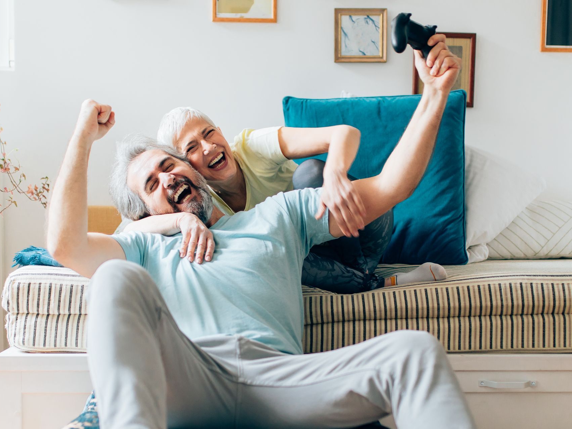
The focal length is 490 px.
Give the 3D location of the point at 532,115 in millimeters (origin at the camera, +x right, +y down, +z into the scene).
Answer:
(1134, -456, 2271)

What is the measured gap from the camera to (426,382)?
75cm

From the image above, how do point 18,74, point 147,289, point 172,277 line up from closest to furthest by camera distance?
1. point 147,289
2. point 172,277
3. point 18,74

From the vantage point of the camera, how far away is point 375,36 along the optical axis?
2.19m

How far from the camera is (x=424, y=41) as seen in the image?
3.58ft

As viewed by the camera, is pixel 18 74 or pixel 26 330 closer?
pixel 26 330

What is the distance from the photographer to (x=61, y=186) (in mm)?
1058

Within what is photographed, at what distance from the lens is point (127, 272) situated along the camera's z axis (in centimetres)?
79

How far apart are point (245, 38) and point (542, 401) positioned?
5.78 ft

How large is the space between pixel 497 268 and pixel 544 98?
1.12 metres

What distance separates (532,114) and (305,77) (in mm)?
1065

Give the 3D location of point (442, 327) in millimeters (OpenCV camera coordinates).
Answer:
(430, 312, 1350)

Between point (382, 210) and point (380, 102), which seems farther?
point (380, 102)

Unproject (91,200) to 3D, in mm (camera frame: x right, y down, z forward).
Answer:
(-857, -60, 2124)

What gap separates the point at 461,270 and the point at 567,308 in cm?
32

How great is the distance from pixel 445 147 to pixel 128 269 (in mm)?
1381

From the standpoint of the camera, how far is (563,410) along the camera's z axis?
4.51 feet

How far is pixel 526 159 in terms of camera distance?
2286mm

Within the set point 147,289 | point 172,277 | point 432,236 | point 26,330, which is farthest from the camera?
point 432,236

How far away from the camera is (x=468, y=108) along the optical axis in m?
2.25

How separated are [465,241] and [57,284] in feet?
4.60

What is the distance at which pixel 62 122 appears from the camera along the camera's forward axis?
6.91 feet

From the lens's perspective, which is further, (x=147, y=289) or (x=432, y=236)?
(x=432, y=236)
